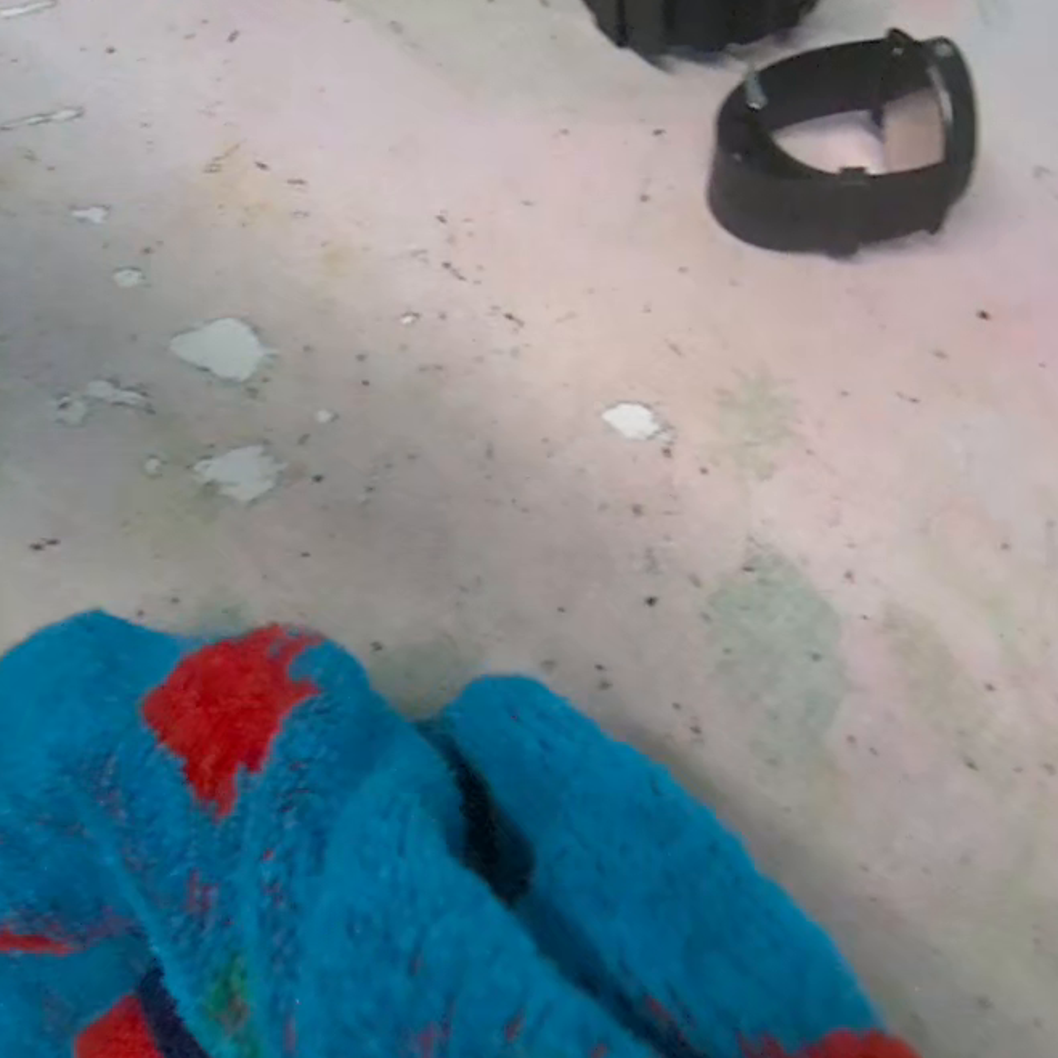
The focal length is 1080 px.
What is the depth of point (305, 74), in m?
0.31
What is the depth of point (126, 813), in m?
0.14
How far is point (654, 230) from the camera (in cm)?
29.4
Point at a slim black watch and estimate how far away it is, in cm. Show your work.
Position in the image: (793, 207)
Edge pixels: (708, 181), (976, 117)
Apparent span = √((976 - 708)² + (181 - 117)²) = 276 px
Physical span ≈ 6.7 cm
Distance = focal length × physical span / apparent span = 1080 × 6.7 / 276 = 26.2 cm
